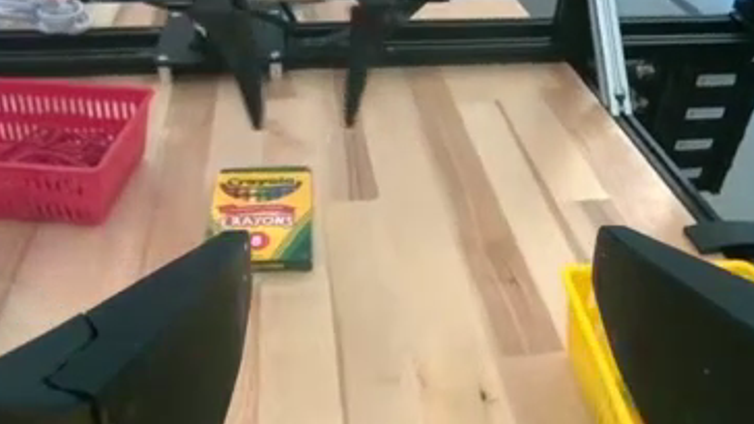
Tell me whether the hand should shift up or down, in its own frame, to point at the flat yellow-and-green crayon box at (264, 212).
You'd move down.
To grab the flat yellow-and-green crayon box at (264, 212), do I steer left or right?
From what I can see, left.
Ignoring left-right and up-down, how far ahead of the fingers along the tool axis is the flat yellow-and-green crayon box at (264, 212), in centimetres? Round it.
33 centimetres.
